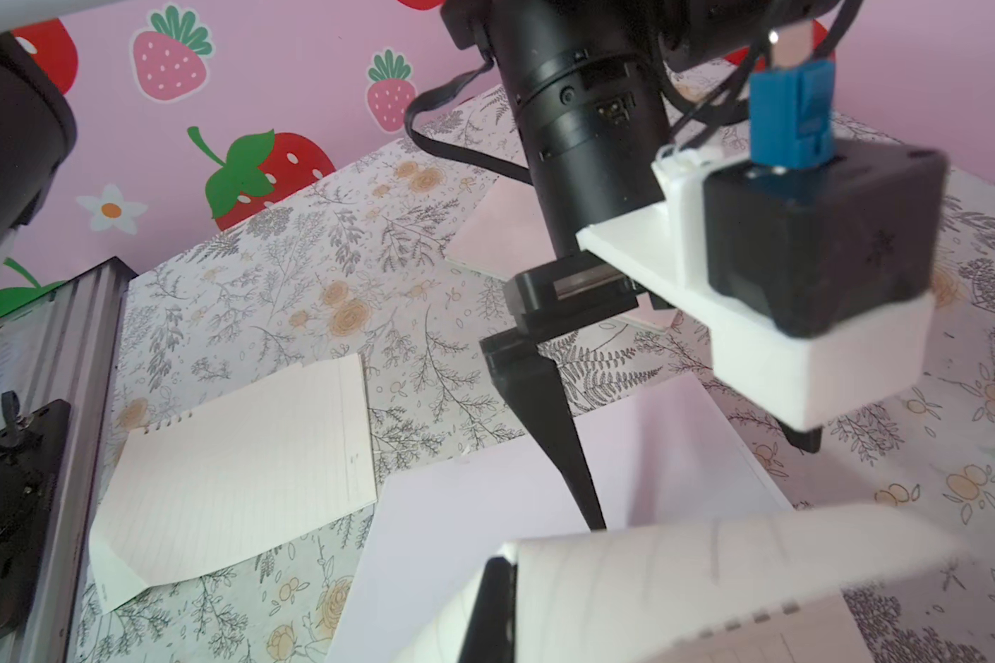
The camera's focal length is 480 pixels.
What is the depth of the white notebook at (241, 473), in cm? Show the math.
Real size ≈ 23.0 cm
Opposite edges: (90, 535), (368, 421)
Size in pixels = √((368 - 90)² + (535 - 421)²) = 300 px
Distance = focal length × real size / size in pixels = 480 × 23.0 / 300 = 36.8 cm
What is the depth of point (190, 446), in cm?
39.3
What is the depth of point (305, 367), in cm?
41.2
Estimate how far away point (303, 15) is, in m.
0.540
